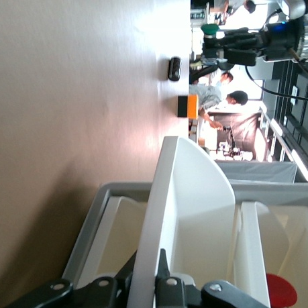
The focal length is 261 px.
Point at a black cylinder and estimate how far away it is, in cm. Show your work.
Location: (174, 68)
Endpoints: (173, 81), (175, 56)
Size in pixels = √((175 - 173)² + (81 - 56)²) = 25 px
Actual size ≈ 6.8 cm
Distance = focal length · actual size / size in pixels = 261 · 6.8 / 25 = 71.0 cm
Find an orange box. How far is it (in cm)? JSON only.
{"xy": [183, 106], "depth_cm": 86.5}
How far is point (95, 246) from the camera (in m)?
0.227
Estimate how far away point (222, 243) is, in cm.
25.4
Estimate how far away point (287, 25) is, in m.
0.496
